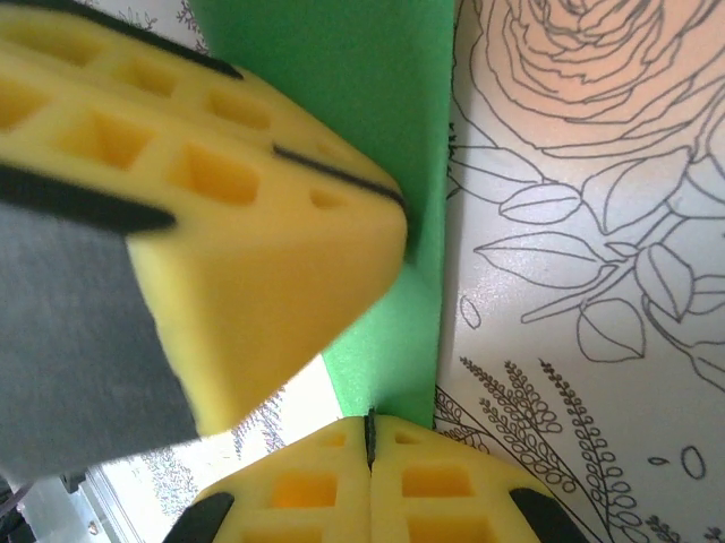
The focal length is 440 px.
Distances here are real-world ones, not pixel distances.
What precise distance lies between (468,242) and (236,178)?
3.6cm

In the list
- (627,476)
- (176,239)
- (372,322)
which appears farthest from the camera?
(372,322)

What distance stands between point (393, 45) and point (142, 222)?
0.147ft

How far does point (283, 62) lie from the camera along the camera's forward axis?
0.078 metres

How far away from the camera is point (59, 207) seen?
38 mm

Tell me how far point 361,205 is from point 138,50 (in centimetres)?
4.2

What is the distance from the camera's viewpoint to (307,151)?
66 millimetres

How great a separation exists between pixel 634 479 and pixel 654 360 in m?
0.019

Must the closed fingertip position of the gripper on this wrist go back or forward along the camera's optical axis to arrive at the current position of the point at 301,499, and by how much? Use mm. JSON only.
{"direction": "back", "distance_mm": 21}

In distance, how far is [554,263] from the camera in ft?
0.201

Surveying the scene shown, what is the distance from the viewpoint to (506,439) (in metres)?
0.074

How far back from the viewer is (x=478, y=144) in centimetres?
6.4

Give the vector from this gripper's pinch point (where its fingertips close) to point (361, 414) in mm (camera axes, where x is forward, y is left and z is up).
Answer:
(1, 2, 5)

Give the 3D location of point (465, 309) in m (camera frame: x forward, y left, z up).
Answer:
(0.073, -0.016, -0.006)

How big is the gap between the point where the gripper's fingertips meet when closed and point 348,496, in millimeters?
31

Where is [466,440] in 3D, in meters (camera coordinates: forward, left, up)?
(0.080, -0.018, -0.031)

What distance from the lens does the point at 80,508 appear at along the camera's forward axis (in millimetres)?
330

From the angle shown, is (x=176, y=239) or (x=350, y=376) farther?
(x=350, y=376)

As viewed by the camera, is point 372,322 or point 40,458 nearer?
point 40,458

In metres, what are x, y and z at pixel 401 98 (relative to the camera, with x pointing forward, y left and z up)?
(0.067, -0.005, 0.026)

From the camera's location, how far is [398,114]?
68 millimetres

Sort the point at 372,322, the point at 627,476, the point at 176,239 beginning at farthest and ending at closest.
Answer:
the point at 372,322 > the point at 627,476 > the point at 176,239

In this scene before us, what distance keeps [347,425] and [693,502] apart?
54 mm

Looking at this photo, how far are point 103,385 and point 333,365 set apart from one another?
50 mm

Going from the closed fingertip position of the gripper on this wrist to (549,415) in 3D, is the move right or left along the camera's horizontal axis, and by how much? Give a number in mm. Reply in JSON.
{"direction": "right", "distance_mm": 27}

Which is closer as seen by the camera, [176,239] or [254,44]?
[176,239]

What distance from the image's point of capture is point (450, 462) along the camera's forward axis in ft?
0.232
